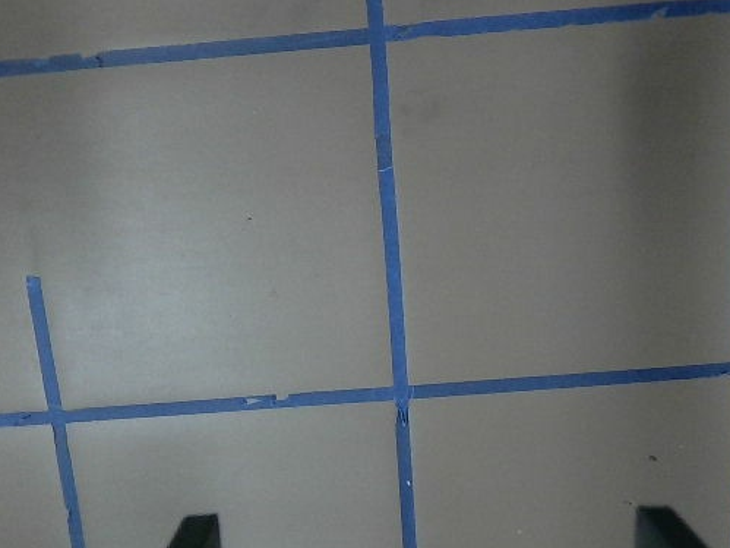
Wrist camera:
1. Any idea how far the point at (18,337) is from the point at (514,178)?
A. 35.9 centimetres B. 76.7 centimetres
A
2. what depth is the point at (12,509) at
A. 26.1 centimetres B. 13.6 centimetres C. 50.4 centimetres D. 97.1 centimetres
C
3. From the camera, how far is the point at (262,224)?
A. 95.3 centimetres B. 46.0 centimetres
B
